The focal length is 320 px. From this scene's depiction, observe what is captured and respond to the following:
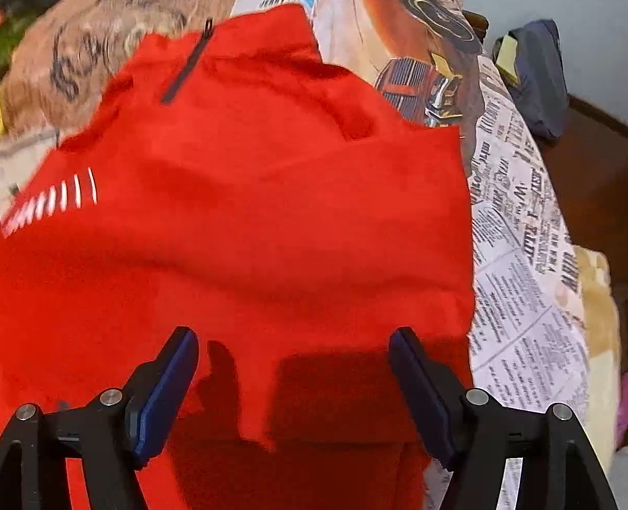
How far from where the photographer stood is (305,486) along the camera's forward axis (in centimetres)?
10.6

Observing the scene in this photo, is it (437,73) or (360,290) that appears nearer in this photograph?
(360,290)

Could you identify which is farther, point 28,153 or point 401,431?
point 28,153

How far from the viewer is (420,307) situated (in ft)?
0.469

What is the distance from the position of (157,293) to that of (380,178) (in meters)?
0.135

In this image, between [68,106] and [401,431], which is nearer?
[401,431]

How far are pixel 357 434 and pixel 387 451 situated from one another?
0.055 ft

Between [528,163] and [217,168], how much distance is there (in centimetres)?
26.8

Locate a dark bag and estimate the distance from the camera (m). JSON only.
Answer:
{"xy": [533, 76], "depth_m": 0.805}

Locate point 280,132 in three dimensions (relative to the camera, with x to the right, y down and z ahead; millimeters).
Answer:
(-21, -80, 195)

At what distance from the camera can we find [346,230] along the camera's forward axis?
6.14 inches

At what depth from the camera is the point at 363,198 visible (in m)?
0.167

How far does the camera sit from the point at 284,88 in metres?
0.240

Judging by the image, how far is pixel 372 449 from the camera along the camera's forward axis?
0.115 m

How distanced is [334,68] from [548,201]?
225mm

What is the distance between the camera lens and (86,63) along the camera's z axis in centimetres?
30.7

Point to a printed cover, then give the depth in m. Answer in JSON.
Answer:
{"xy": [522, 239], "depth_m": 0.196}

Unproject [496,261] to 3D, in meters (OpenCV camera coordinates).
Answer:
(0.114, 0.004, 0.174)

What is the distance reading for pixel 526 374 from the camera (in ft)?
0.453
